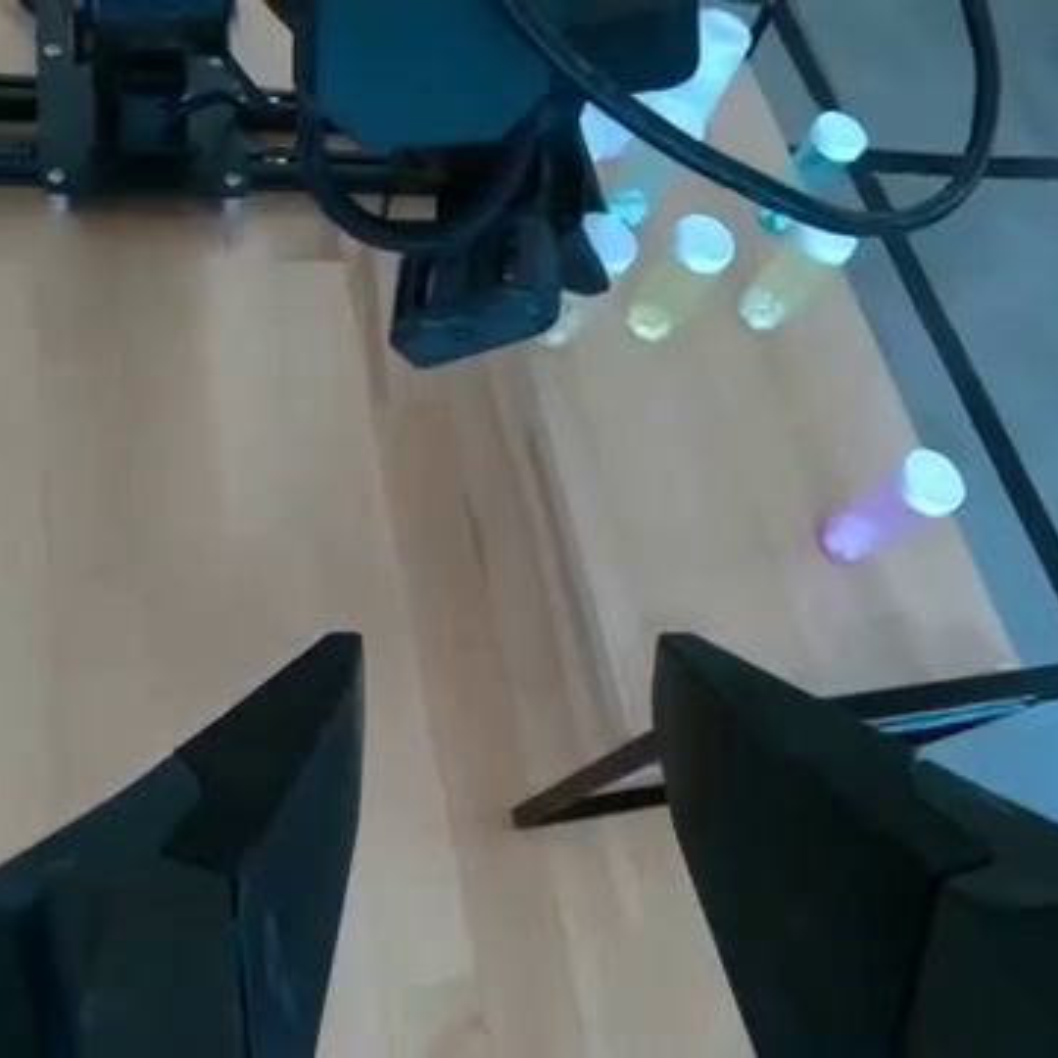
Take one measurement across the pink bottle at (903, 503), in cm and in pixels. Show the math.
Actual size ≈ 6.5 cm
Endpoints: (834, 559), (954, 464)
Apparent size = sqrt((954 - 834)^2 + (559 - 464)^2) = 153 px
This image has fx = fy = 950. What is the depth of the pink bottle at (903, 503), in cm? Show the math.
Distance from the camera = focal length * actual size / apparent size = 950 * 6.5 / 153 = 40.4 cm
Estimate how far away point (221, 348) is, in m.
0.572
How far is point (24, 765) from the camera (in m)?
0.447
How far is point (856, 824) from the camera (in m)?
0.065
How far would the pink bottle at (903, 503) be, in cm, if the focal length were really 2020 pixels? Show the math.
Distance from the camera = focal length * actual size / apparent size = 2020 * 6.5 / 153 = 85.8 cm
